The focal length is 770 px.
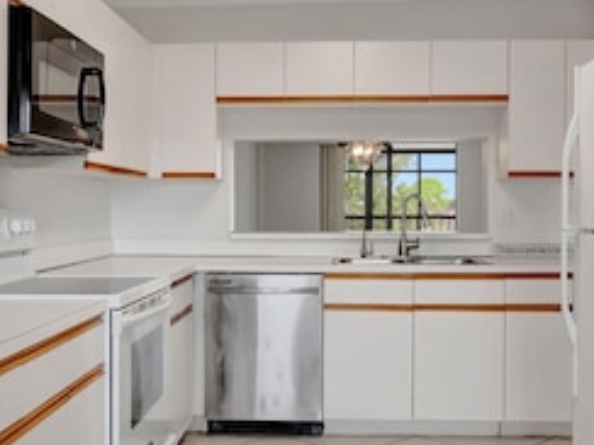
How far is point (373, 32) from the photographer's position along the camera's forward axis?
4.47 m

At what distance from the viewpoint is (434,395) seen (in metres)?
3.84

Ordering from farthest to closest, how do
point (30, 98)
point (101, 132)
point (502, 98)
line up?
point (502, 98), point (101, 132), point (30, 98)

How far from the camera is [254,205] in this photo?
4.57m

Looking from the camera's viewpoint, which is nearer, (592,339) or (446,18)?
(592,339)

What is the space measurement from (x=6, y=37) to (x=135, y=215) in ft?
7.29

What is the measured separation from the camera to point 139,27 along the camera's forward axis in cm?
459

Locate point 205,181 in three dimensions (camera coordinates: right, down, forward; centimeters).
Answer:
(-53, -24, 451)

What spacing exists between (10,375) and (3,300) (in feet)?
2.28

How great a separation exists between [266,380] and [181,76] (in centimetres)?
170

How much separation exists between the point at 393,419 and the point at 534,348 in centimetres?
80

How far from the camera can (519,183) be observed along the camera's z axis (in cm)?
437

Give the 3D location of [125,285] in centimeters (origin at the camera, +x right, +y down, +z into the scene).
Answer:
(-60, 22, 267)

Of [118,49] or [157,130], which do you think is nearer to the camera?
[118,49]

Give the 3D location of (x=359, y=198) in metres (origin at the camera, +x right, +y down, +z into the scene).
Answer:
(0.37, -0.14, 4.50)

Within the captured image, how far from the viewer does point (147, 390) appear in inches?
108

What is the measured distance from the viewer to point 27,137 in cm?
245

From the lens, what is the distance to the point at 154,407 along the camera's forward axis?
2.83 m

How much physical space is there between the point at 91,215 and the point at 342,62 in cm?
159

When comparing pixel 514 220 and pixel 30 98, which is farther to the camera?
pixel 514 220

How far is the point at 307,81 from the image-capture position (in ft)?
13.7

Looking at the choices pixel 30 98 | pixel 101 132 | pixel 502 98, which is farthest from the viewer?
pixel 502 98

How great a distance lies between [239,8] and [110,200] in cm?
135
